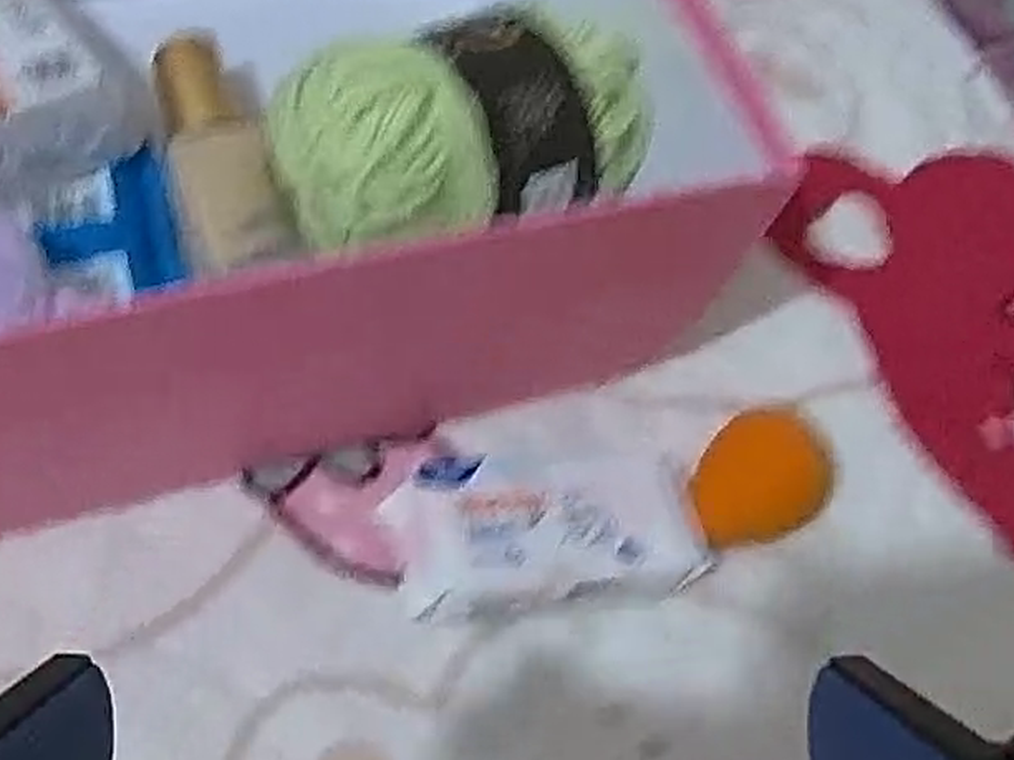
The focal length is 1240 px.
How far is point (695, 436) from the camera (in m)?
0.402
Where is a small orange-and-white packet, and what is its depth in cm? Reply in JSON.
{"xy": [5, 42], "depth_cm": 36.2}
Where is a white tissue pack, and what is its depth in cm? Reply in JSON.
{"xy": [542, 530], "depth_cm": 35.1}
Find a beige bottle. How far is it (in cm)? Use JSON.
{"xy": [221, 158], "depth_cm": 37.2}
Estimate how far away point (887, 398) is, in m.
0.424
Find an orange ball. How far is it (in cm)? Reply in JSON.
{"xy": [749, 481], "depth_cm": 36.8}
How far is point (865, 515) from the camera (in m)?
0.398
